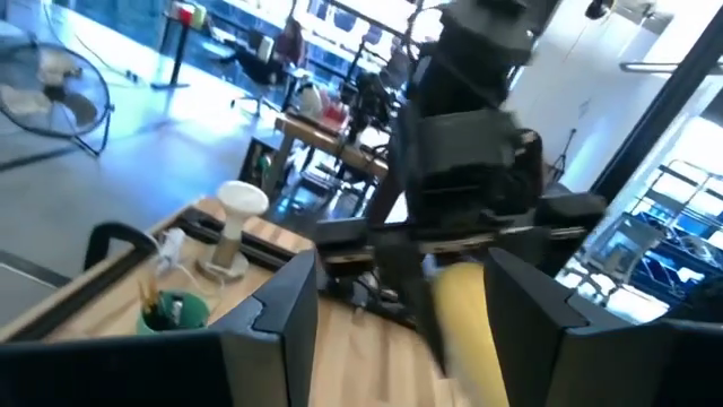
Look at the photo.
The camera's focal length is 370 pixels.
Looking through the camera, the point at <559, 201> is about 0.23m away.
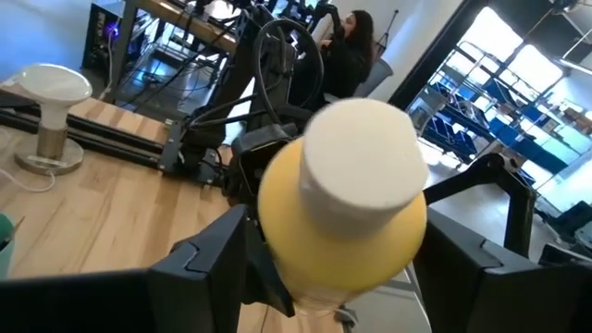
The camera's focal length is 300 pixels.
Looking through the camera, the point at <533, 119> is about 4.44m away.
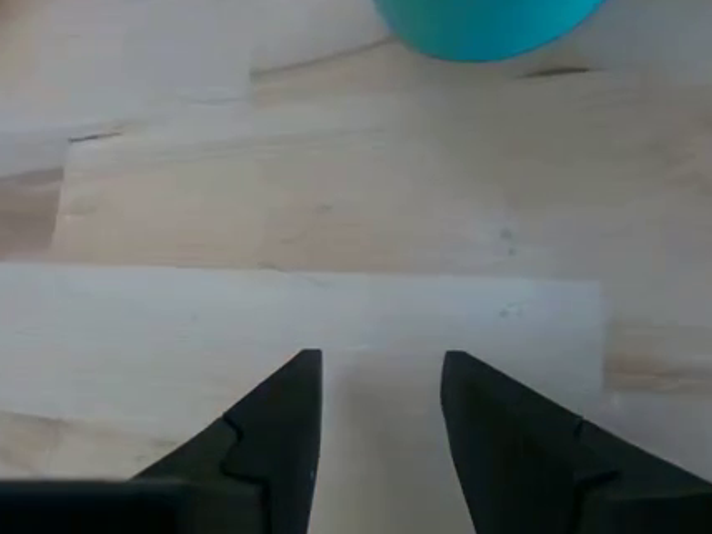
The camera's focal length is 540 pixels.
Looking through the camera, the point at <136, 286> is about 0.12m away.
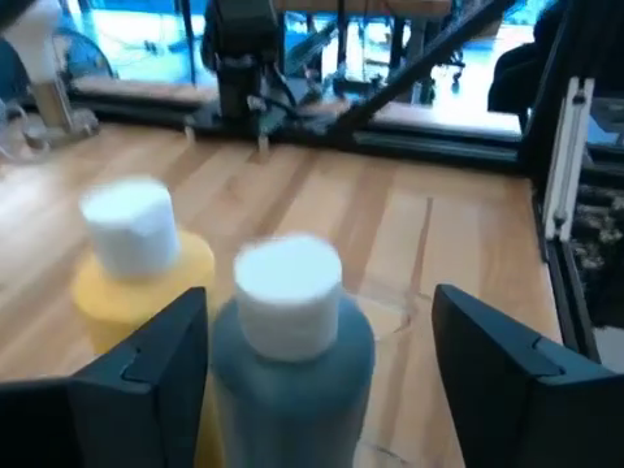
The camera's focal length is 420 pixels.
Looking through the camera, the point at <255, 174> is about 0.49m away.
